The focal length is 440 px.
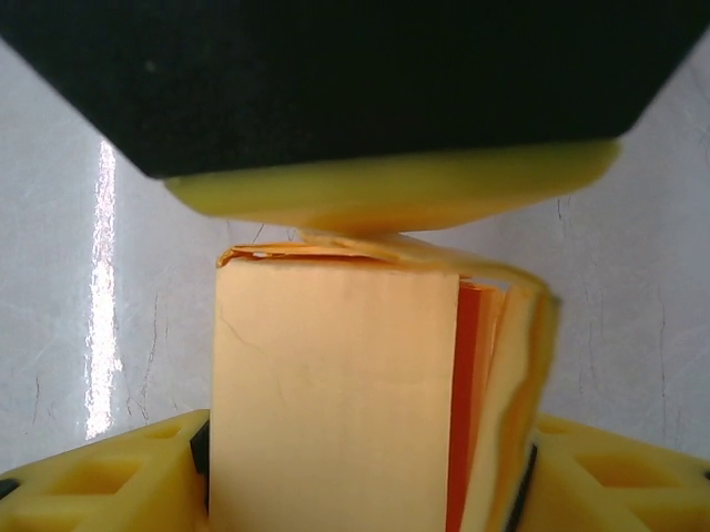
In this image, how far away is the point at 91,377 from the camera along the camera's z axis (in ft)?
0.55

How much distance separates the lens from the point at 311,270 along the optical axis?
67 mm

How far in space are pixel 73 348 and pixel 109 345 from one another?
13 mm

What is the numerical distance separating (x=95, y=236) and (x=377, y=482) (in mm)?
147

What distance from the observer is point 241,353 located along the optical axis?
0.07 meters

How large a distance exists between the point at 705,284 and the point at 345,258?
18.8 centimetres

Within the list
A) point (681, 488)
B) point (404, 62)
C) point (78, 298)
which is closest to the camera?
point (404, 62)

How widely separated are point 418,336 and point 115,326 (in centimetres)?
14.3

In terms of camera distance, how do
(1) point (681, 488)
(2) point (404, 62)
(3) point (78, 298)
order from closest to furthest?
1. (2) point (404, 62)
2. (1) point (681, 488)
3. (3) point (78, 298)

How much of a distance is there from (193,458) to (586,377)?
0.16m

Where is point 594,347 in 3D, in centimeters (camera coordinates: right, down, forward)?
(10.2, 3.3, 18.0)

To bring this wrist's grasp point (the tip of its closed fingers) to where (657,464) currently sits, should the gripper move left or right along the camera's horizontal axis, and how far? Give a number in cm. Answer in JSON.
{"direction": "right", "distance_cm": 4.5}

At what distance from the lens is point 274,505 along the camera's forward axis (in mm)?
69

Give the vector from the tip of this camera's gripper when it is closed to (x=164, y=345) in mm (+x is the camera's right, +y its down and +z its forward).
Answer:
(-73, -5, 76)

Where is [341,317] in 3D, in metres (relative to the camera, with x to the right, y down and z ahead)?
(-0.001, 0.008, 0.067)

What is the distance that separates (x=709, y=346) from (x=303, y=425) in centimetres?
19.7

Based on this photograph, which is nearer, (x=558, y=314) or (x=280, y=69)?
(x=280, y=69)

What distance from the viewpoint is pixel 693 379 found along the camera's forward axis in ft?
0.60

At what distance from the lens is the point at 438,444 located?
0.07 metres

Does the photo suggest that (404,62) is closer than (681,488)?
Yes

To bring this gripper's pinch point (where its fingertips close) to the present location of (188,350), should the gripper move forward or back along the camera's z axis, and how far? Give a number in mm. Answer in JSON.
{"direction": "forward", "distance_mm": 77}

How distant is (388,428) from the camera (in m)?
0.07

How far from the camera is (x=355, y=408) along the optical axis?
0.222 feet

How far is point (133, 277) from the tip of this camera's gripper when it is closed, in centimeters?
11.6

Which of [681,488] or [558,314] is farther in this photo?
[558,314]

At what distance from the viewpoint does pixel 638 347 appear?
181 millimetres

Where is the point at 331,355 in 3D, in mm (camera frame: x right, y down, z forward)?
(-3, 14, 67)
